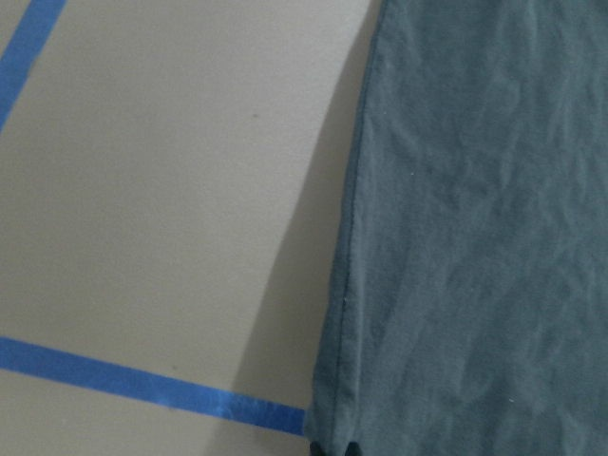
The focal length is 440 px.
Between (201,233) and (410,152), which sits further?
(410,152)

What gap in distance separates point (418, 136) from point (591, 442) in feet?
0.60

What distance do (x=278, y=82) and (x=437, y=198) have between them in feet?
0.30

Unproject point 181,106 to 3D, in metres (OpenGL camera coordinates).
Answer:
(-0.049, 0.049, -0.176)

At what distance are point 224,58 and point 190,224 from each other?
0.234ft

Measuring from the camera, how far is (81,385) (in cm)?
15.5

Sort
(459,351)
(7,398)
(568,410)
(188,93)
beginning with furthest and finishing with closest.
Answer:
(568,410) → (459,351) → (188,93) → (7,398)

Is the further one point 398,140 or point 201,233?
point 398,140

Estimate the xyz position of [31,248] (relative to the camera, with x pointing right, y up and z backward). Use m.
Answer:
(-0.095, -0.006, -0.153)

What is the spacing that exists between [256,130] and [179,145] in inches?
1.30

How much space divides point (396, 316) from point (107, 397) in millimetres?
119

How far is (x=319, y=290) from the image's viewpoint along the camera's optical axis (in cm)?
18.9

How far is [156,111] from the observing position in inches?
6.79

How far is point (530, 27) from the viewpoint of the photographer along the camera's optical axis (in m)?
0.25

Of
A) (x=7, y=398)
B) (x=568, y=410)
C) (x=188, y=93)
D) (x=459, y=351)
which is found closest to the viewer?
(x=7, y=398)

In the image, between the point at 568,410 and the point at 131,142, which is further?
the point at 568,410

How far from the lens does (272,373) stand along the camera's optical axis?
17.9 cm

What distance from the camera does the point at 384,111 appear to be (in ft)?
0.68

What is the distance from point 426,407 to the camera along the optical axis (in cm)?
19.7

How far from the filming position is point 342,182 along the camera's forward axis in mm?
198

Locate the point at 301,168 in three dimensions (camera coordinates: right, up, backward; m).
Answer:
(-0.001, 0.027, -0.192)

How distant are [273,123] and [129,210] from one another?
0.07 meters

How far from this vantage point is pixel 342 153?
199mm
